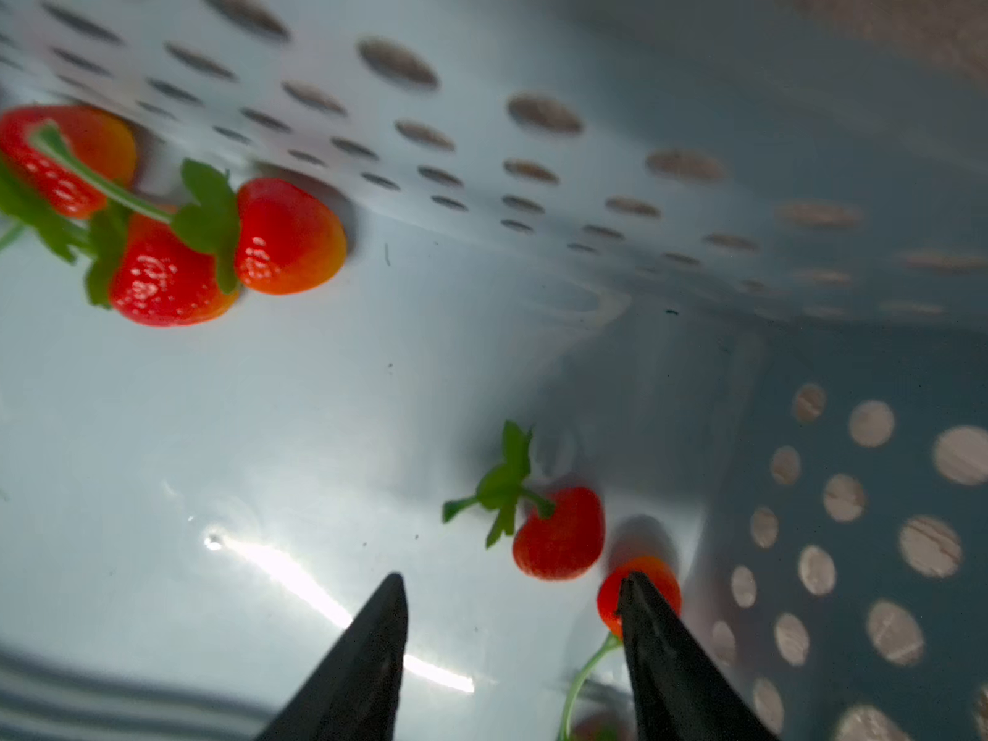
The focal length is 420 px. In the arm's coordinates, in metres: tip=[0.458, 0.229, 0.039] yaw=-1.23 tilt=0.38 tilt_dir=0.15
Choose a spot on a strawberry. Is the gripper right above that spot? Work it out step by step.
Strawberry: at (559, 544)
Going straight down, the gripper lands at: (518, 549)
Error right in the image ≈ 0.011 m
Error up in the image ≈ 0.002 m
Image right, in the arm's axes = (cos(yaw), sin(yaw)) = (cos(-1.23), sin(-1.23)) = (0.334, -0.942)
Image up, in the arm's axes = (-sin(yaw), cos(yaw)) = (0.942, 0.334)
Move = error right × image right + error up × image up = 0.011 × (0.334, -0.942) + 0.002 × (0.942, 0.334) = (0.006, -0.010) m
Target = tip + move = (0.458, 0.229) + (0.006, -0.010) = (0.464, 0.219) m
Distance to move = √(0.006² + (-0.010)²) = 0.012 m
Lined up (within 0.02 m)? 0.012 < 0.02, so yes
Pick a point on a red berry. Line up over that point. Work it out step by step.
Red berry: at (163, 291)
Going straight down, the gripper lands at: (518, 549)
Error right in the image ≈ -0.080 m
Error up in the image ≈ 0.065 m
Image right, in the arm's axes = (cos(yaw), sin(yaw)) = (cos(-1.23), sin(-1.23)) = (0.334, -0.942)
Image up, in the arm's axes = (-sin(yaw), cos(yaw)) = (0.942, 0.334)
Move = error right × image right + error up × image up = -0.080 × (0.334, -0.942) + 0.065 × (0.942, 0.334) = (0.035, 0.097) m
Target = tip + move = (0.458, 0.229) + (0.035, 0.097) = (0.493, 0.326) m
Distance to move = √(0.035² + 0.097²) = 0.103 m
Lined up already (within 0.02 m)? 0.103 ≥ 0.02, so no
